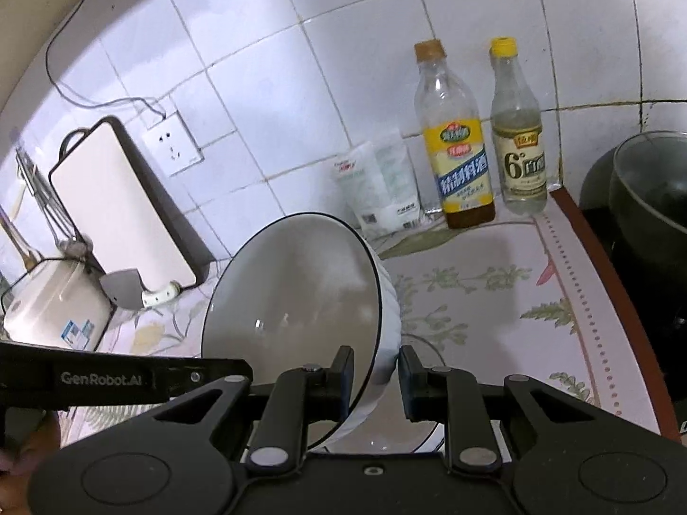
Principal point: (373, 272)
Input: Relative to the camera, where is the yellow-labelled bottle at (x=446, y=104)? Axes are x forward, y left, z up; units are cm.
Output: (38.7, -8.7, 20.8)
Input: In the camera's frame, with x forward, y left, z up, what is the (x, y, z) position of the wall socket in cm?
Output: (47.7, 33.1, 21.7)
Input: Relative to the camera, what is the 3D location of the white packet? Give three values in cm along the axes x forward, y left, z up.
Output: (48.5, -0.2, 13.9)
